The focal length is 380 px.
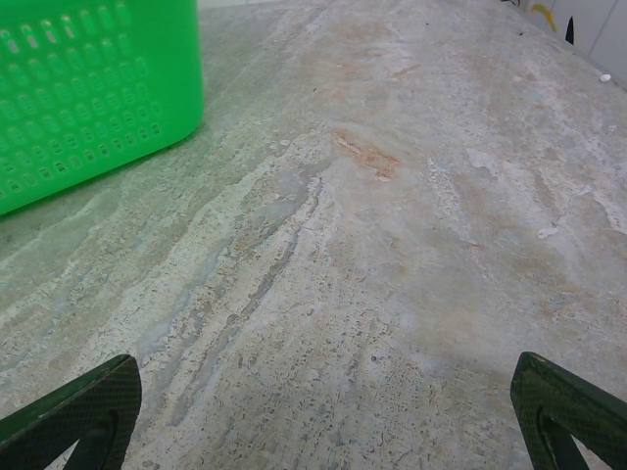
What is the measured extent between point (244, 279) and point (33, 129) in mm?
120

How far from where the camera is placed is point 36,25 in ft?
0.49

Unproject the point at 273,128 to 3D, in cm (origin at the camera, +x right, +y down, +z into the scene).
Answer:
(-2.7, -6.7, 24.1)

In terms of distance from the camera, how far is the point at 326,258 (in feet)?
0.55

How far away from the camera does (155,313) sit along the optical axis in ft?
0.50

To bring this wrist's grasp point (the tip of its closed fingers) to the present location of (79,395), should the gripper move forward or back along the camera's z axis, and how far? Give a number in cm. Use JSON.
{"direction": "back", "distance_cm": 2.2}

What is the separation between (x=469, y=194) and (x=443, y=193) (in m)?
0.01

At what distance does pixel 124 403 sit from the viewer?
8.9 cm

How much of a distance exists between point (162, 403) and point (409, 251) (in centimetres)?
11.3

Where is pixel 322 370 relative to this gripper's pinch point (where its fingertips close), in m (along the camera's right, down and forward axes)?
(0.000, 0.012, 0.039)

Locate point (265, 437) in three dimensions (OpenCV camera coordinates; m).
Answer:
(-0.016, 0.063, 0.120)

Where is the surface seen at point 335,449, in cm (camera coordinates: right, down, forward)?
(0.6, 6.6, 11.6)

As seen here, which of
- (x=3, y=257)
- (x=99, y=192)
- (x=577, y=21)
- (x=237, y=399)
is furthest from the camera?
(x=577, y=21)

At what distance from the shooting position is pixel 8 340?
0.15m

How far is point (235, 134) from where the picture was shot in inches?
9.42

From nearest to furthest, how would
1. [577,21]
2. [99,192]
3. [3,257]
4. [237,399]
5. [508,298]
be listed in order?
[237,399] → [508,298] → [3,257] → [99,192] → [577,21]

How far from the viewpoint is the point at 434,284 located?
15.5cm

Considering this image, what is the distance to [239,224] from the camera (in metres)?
0.18

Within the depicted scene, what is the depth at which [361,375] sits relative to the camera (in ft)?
0.43

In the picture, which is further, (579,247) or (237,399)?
(579,247)

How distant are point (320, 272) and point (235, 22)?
32.8 cm

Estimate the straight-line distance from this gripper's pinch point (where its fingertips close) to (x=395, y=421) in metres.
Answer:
0.04

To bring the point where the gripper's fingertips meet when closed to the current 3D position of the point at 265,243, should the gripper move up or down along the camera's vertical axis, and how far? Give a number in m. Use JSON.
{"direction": "up", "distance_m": 0.031}

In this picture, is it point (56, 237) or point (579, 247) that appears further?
point (56, 237)

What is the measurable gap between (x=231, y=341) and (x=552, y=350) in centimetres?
11.5

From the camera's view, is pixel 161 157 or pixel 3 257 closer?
pixel 3 257
